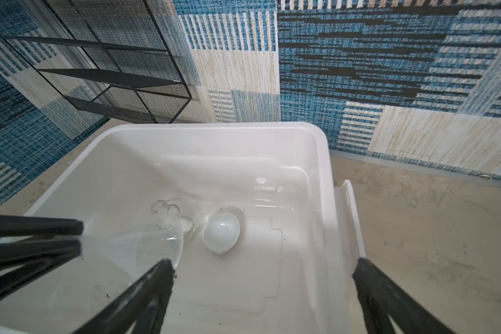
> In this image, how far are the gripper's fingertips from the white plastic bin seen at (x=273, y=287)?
8.8 in
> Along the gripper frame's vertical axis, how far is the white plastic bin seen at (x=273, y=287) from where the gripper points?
down by 7.6 in
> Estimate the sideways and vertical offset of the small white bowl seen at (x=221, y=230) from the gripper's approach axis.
left by 3.0 in, then down by 6.6 in
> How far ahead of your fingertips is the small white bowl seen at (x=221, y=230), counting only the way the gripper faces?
7.7 in
